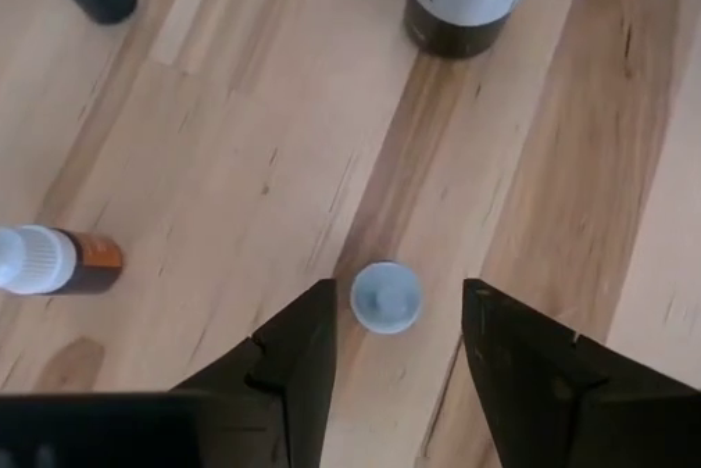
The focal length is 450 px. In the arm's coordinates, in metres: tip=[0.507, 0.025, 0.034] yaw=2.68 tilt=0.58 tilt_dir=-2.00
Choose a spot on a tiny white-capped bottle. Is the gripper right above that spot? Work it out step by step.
Tiny white-capped bottle: at (386, 297)
Going straight down, the gripper lands at: (404, 295)
Gap right in the image ≈ -0.004 m
Gap up in the image ≈ -0.001 m
Image right, in the arm's axes = (cos(yaw), sin(yaw)) = (cos(2.68), sin(2.68)) = (-0.895, 0.445)
Image up, in the arm's axes = (-sin(yaw), cos(yaw)) = (-0.445, -0.895)
Move = gap right × image right + gap up × image up = -0.004 × (-0.895, 0.445) + (-0.001) × (-0.445, -0.895) = (0.004, -0.001) m
Goal = tip + move = (0.507, 0.025) + (0.004, -0.001) = (0.511, 0.024) m
Distance to move = √(0.004² + (-0.001)²) = 0.004 m
Lined up (within 0.02 m)? 0.004 < 0.02, so yes
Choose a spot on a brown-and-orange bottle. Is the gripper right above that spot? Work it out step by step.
Brown-and-orange bottle: at (38, 263)
Going straight down, the gripper lands at: (404, 295)
Gap right in the image ≈ -0.091 m
Gap up in the image ≈ 0.007 m
Image right, in the arm's axes = (cos(yaw), sin(yaw)) = (cos(2.68), sin(2.68)) = (-0.895, 0.445)
Image up, in the arm's axes = (-sin(yaw), cos(yaw)) = (-0.445, -0.895)
Move = gap right × image right + gap up × image up = -0.091 × (-0.895, 0.445) + 0.007 × (-0.445, -0.895) = (0.078, -0.047) m
Goal = tip + move = (0.507, 0.025) + (0.078, -0.047) = (0.585, -0.022) m
Distance to move = √(0.078² + (-0.047)²) = 0.091 m
Lined up (within 0.02 m)? 0.091 ≥ 0.02, so no
